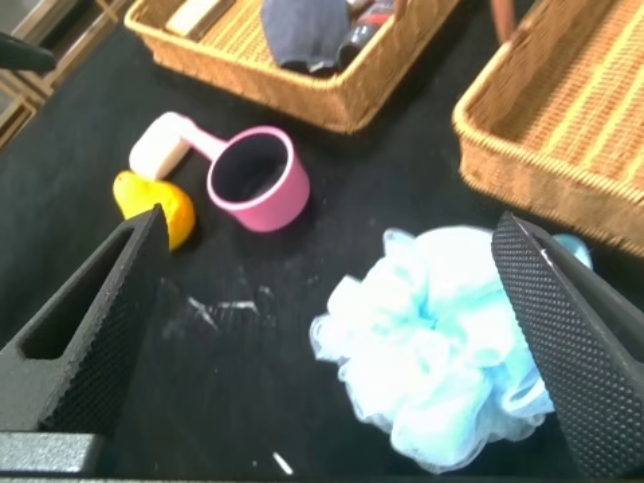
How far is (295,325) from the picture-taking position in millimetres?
369

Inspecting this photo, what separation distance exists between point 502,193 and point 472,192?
25mm

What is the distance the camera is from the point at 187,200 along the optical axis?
17.39 inches

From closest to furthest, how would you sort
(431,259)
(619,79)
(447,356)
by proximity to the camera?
(447,356) → (431,259) → (619,79)

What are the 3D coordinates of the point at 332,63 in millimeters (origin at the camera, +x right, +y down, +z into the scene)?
(10, -184, 454)

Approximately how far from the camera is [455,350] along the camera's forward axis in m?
0.230

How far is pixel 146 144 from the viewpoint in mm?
505

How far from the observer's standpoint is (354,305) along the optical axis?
0.262 m

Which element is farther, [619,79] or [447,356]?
[619,79]

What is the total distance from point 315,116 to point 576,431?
1.327ft

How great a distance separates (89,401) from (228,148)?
0.368 metres

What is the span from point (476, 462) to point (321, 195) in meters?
0.253

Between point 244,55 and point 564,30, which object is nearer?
point 564,30

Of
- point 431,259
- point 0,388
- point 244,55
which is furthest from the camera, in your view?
point 244,55

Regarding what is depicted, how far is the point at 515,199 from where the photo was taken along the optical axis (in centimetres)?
34.5

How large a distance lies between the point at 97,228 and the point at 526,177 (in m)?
0.464

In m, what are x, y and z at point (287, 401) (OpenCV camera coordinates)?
(-0.027, 0.127, 0.342)

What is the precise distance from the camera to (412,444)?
225mm

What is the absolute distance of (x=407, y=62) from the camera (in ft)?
1.454

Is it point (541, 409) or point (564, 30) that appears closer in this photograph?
point (541, 409)

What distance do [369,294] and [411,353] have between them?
0.136 feet

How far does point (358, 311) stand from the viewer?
259mm

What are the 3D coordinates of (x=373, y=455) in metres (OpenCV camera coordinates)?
(0.036, 0.149, 0.304)
